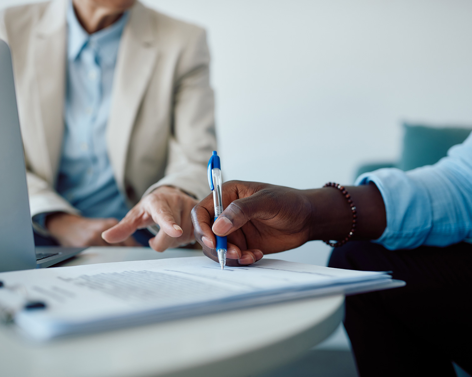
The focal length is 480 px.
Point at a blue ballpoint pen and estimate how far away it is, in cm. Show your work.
Pixel: (217, 203)
Endpoints: (213, 151), (222, 268)
Apparent span = sqrt((222 - 213)^2 + (268 - 151)^2) = 117 px
Real span: about 12.4 cm
Depth = focal length * real span / apparent span = 480 * 12.4 / 117 = 50.9 cm
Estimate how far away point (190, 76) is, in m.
1.11
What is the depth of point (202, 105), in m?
1.07
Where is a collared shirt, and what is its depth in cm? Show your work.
Pixel: (89, 120)
Endpoints: (70, 2), (89, 216)
Apparent span = sqrt((89 - 70)^2 + (216 - 2)^2) = 215 px
Real span: about 47.4 cm
Depth = focal length * real span / apparent span = 480 * 47.4 / 215 = 105.8 cm
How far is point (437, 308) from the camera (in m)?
0.53
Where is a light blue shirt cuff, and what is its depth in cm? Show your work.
Pixel: (401, 208)
Endpoints: (386, 169), (417, 246)
Apparent span = sqrt((417 - 386)^2 + (246 - 169)^2) = 83 px
Real span: about 10.2 cm
Depth = focal length * real span / apparent span = 480 * 10.2 / 83 = 59.0 cm
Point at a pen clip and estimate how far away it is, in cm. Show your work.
Pixel: (212, 166)
Endpoints: (210, 189), (215, 150)
Apparent span = sqrt((215 - 210)^2 + (189 - 150)^2) = 39 px
Real span: about 4.2 cm
Depth = focal length * real span / apparent span = 480 * 4.2 / 39 = 51.7 cm
